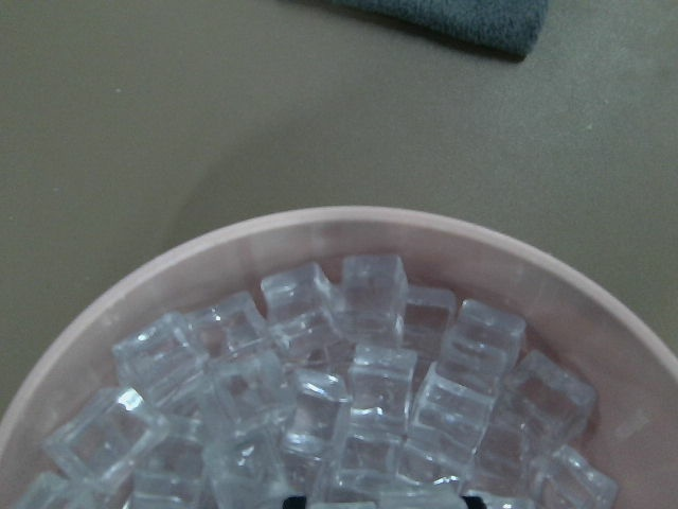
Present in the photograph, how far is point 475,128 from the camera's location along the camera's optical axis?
0.214m

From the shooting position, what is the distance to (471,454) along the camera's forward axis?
17.2 cm

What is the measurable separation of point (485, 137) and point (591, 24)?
0.220ft

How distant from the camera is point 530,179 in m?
0.213

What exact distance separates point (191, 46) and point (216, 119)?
3.5 centimetres

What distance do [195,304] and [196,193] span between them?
5.7cm

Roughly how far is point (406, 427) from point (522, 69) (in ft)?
0.518

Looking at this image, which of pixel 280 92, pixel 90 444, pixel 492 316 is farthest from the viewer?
pixel 280 92

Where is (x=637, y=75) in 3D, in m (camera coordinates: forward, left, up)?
(0.212, -0.129, 0.077)

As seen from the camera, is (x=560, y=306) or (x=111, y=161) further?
(x=111, y=161)

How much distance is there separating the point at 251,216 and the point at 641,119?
0.175 meters

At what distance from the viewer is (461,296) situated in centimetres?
19.2

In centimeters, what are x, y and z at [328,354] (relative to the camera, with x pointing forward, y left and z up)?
(17.6, 0.4, -3.7)

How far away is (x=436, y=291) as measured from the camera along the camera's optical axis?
0.183 m

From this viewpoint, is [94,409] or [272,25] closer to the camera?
[94,409]

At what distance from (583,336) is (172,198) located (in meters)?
0.183

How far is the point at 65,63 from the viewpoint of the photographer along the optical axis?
22.2 cm

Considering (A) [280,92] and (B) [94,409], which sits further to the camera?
(A) [280,92]

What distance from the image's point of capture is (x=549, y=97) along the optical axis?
0.700 ft

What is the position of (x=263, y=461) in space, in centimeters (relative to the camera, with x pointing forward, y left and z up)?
(16.2, 2.6, -6.9)

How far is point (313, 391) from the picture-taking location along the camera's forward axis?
0.560 ft

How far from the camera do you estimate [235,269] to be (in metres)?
0.192

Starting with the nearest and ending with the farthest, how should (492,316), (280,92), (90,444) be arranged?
(90,444) → (492,316) → (280,92)
